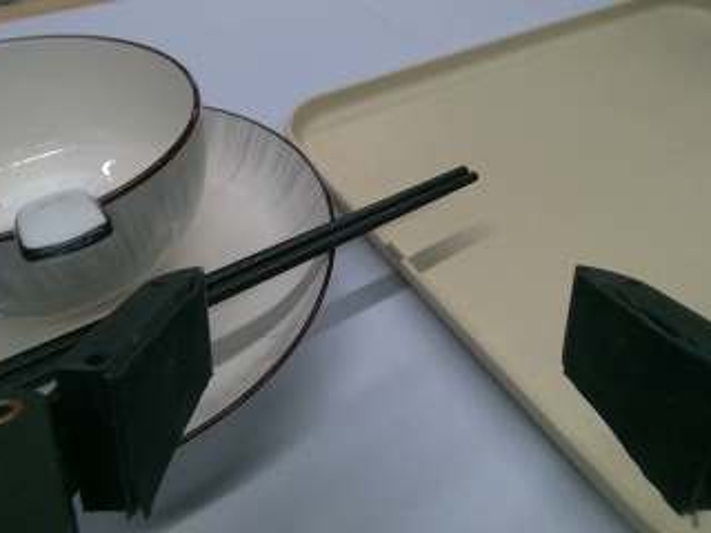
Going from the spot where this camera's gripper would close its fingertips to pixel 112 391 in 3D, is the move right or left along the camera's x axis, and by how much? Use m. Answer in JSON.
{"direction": "left", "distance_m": 0.038}

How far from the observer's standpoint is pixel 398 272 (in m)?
0.20

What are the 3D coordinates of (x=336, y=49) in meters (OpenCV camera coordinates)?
(-0.013, -0.149, 0.330)

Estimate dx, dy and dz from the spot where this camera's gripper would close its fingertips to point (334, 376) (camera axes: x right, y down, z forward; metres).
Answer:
(-0.014, 0.032, 0.057)

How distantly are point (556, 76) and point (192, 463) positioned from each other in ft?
1.01

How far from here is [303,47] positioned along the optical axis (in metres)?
0.33

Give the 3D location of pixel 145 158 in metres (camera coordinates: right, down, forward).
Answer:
(-0.087, -0.044, 0.194)

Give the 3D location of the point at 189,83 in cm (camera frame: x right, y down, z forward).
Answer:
(-5.7, -6.3, 16.3)

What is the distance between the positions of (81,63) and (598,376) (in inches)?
7.93

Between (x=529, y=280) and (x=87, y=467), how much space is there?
6.91 inches

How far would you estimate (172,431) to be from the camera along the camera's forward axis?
0.254 feet

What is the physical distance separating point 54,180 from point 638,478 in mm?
233

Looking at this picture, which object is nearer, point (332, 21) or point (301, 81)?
point (301, 81)

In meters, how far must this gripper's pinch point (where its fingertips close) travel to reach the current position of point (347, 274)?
0.09

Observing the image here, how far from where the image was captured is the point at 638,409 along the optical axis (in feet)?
0.26

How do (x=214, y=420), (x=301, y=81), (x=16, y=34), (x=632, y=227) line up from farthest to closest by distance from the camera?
1. (x=16, y=34)
2. (x=301, y=81)
3. (x=632, y=227)
4. (x=214, y=420)

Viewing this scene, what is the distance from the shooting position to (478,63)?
315 millimetres

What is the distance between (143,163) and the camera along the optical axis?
0.20 meters

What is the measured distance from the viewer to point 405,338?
182mm

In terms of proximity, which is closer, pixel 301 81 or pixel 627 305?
pixel 627 305

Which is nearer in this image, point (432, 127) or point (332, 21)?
point (432, 127)

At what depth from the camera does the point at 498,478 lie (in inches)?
5.95

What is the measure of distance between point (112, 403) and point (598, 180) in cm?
24.9

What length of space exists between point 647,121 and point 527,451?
0.733 ft

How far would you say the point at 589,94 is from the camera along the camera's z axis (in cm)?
30.1

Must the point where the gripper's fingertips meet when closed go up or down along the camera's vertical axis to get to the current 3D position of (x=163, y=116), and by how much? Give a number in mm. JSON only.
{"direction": "up", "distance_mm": 64}

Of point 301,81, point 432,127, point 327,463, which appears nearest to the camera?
point 327,463
